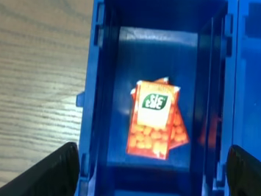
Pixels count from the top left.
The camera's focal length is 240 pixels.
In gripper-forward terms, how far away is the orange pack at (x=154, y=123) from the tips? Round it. Around 3 inches
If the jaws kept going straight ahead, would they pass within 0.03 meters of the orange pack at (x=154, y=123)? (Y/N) N
